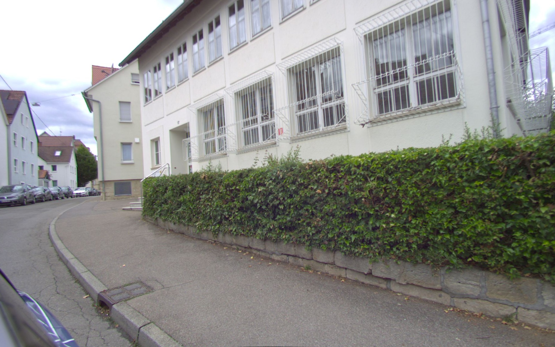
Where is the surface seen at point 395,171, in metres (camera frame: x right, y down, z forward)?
(1.33, -0.01, 3.14)

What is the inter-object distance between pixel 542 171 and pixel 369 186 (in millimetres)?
1543

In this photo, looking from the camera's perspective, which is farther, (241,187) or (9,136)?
(9,136)

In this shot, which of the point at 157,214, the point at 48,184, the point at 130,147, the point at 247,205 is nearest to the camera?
the point at 247,205

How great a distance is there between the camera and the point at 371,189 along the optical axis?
3.36m

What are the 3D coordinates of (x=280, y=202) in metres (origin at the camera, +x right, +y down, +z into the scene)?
(0.11, 0.44, 4.29)

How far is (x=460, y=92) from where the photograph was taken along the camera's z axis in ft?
18.0

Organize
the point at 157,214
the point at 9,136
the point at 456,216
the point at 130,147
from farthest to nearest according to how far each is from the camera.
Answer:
the point at 9,136 → the point at 130,147 → the point at 157,214 → the point at 456,216

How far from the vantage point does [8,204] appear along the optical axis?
65.4 feet

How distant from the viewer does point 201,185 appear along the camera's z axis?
583cm

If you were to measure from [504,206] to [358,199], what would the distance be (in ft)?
4.49

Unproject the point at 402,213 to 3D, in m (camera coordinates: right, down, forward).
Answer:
(1.39, 0.43, 3.10)

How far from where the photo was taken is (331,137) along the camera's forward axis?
23.6ft

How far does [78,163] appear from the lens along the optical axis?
59.8 meters

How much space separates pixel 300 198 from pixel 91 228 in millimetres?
6600

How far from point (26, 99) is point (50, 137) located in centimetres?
3364

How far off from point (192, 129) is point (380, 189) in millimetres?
9754

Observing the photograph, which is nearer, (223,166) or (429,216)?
(429,216)

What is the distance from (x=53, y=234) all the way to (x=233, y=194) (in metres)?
5.43

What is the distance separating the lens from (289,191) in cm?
436

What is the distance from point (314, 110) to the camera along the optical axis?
7.84 meters

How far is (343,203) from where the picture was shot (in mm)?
3599
